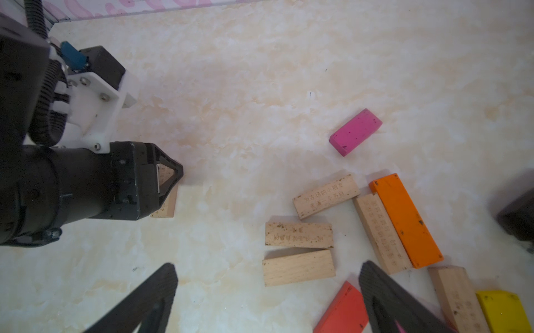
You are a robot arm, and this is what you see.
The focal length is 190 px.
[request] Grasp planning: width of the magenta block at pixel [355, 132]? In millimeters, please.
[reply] Something like 30 millimeters.
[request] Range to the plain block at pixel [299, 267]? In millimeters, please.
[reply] Approximately 201 millimeters.
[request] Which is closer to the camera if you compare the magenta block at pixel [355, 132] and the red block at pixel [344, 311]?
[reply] The red block is nearer the lens.
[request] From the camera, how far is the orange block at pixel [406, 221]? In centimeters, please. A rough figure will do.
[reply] That's 20 centimeters.
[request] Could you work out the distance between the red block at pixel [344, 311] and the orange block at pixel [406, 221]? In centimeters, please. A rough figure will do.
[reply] I get 11 centimeters.
